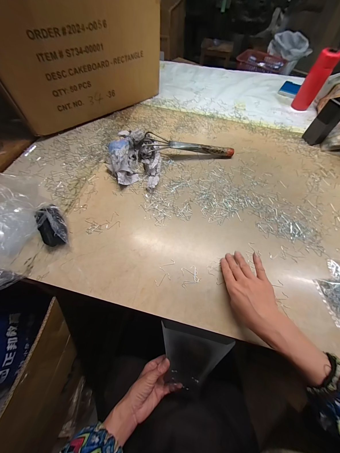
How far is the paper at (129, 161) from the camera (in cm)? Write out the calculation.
Opposite edges: (127, 130), (127, 186)
True size ≈ 17.3 cm
Size in the image = 186 − 130 = 56 px
Focal length ≈ 170 px
Distance = focal length × true size / size in the image = 170 × 17.3 / 56 = 52.5 cm
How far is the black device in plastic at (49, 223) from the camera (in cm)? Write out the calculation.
Opposite edges: (44, 206), (58, 246)
True size ≈ 10.1 cm
Size in the image = √((58 − 44)² + (246 − 206)²) = 42 px
Distance = focal length × true size / size in the image = 170 × 10.1 / 42 = 40.9 cm
